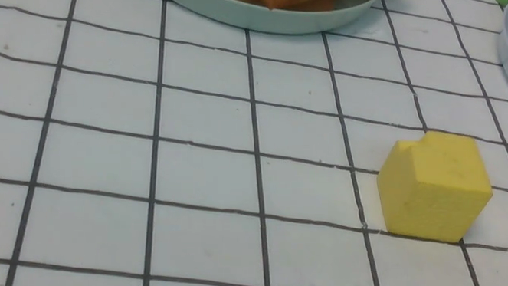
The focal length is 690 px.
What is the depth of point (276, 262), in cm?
28.6
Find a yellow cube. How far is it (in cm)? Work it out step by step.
Position in the image: (436, 186)
Edges: (377, 176), (491, 195)
Apparent size = sqrt((491 - 377)^2 + (195 - 176)^2) = 116 px
Real size: about 5.4 cm
Depth = focal length * real size / apparent size = 690 * 5.4 / 116 = 32.1 cm
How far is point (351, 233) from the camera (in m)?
0.307
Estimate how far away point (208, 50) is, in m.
0.375
